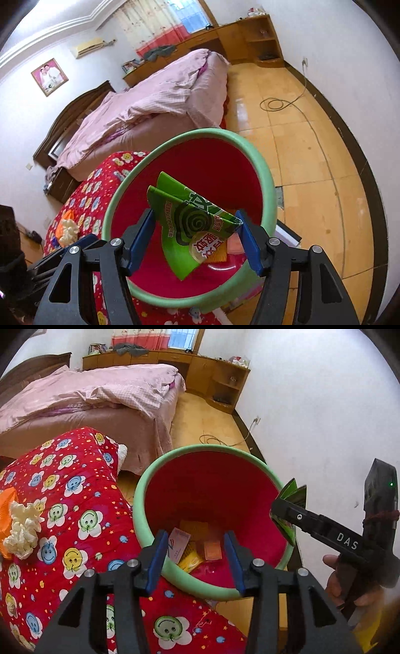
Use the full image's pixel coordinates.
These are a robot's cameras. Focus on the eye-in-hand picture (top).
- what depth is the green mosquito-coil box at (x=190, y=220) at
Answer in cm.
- about 10.2 cm
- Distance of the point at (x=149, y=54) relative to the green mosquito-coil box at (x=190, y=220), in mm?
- about 3518 mm
